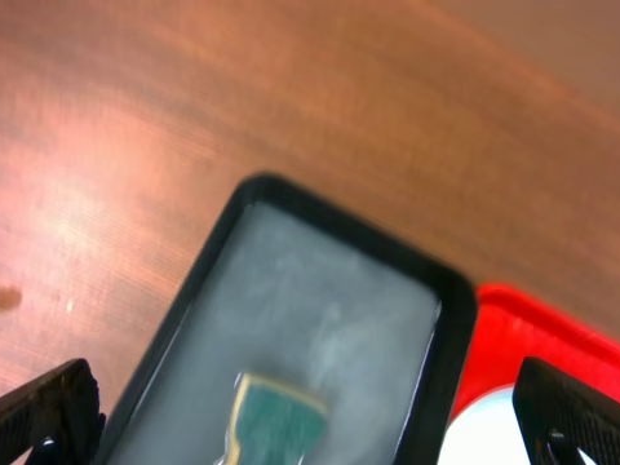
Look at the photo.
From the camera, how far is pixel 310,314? 29.8 centimetres
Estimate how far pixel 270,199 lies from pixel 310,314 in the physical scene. 8.7 centimetres
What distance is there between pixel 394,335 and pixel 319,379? 6.5 centimetres
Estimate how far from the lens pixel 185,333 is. 27.3 centimetres
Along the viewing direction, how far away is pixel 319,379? 28.7 centimetres
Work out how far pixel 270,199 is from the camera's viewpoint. 30.6 centimetres
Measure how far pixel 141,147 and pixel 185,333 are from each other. 13.9 centimetres
